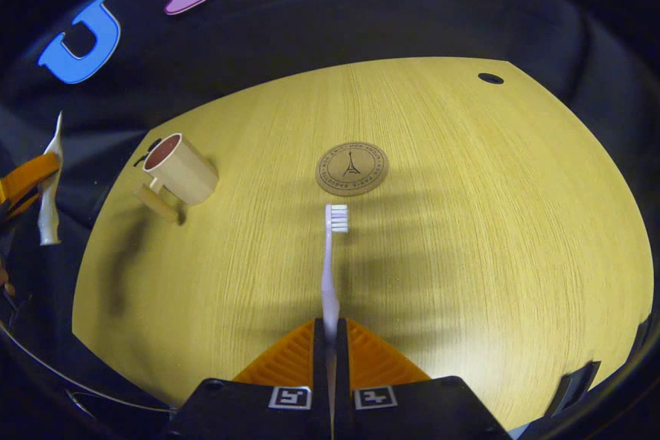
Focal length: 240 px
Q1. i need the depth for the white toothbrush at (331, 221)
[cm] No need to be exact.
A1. 18

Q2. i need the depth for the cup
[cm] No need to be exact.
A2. 29

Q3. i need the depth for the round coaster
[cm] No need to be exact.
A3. 30

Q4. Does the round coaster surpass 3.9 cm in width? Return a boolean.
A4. true

